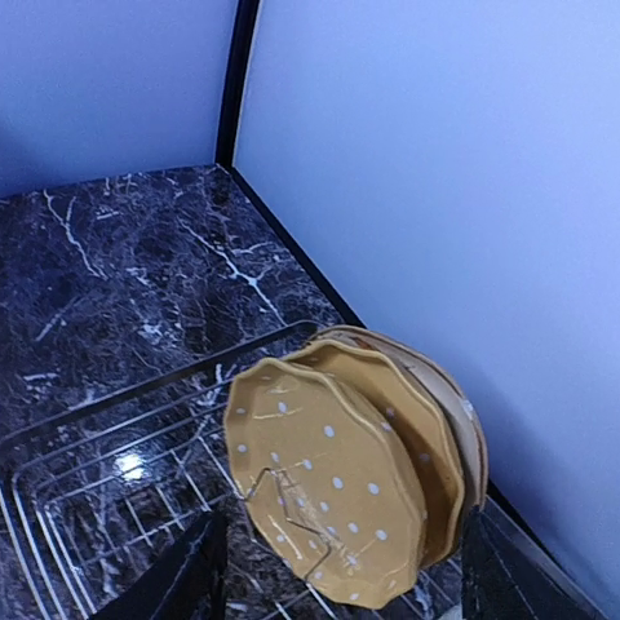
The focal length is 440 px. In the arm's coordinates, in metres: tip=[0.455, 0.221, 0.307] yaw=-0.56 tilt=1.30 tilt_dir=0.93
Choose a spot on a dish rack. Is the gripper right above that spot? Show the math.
Dish rack: pixel (101, 483)
Going straight down, the gripper lands: below the image
Gap right in the image ≈ -0.153 m
Gap up in the image ≈ 0.119 m
Image right, in the arm's axes = (cos(yaw), sin(yaw)) = (cos(-0.56), sin(-0.56)) = (0.847, -0.531)
Image up, in the arm's axes = (-sin(yaw), cos(yaw)) = (0.531, 0.847)
Move = gap right * image right + gap up * image up = -0.153 * (0.847, -0.531) + 0.119 * (0.531, 0.847) = (-0.066, 0.182) m
Target = tip + move = (0.455, 0.221) + (-0.066, 0.182) = (0.389, 0.403) m
Length of the move = sqrt((-0.066)^2 + 0.182^2) = 0.194 m
Lined up (within 0.02 m)? 0.194 >= 0.02, so no
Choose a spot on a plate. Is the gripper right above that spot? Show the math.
Plate: pixel (327, 481)
Going straight down, the gripper lands: below the image
Gap right in the image ≈ 0.035 m
Gap up in the image ≈ 0.103 m
Image right, in the arm's axes = (cos(yaw), sin(yaw)) = (cos(-0.56), sin(-0.56)) = (0.847, -0.531)
Image up, in the arm's axes = (-sin(yaw), cos(yaw)) = (0.531, 0.847)
Move = gap right * image right + gap up * image up = 0.035 * (0.847, -0.531) + 0.103 * (0.531, 0.847) = (0.084, 0.069) m
Target = tip + move = (0.455, 0.221) + (0.084, 0.069) = (0.539, 0.290) m
Length of the move = sqrt(0.084^2 + 0.069^2) = 0.109 m
Lined up (within 0.02 m)? 0.109 >= 0.02, so no
